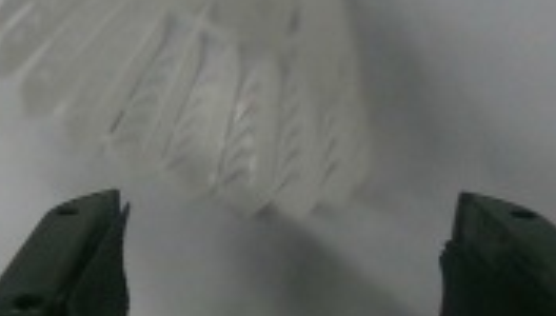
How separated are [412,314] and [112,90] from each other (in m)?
0.075

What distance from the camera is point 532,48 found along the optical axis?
0.477 ft

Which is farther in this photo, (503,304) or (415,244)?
(415,244)

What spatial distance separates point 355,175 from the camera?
13.9cm

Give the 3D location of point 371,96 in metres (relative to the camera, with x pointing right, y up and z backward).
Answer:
(0.018, 0.012, -0.142)

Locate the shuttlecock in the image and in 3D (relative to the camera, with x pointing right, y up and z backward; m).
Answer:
(213, 67), at (-0.013, 0.018, -0.141)

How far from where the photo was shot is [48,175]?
0.136 metres

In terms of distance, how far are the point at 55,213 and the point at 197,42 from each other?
6.1 cm

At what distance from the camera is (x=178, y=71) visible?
140 millimetres

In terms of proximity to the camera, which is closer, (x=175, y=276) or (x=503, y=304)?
(x=503, y=304)

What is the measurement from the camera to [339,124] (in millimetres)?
140

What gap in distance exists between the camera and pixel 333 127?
13.9 cm

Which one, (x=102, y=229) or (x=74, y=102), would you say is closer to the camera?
(x=102, y=229)

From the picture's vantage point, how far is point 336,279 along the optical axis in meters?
0.137

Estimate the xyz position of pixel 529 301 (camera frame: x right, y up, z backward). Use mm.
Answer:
(28, -16, -79)

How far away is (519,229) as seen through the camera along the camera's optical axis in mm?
89
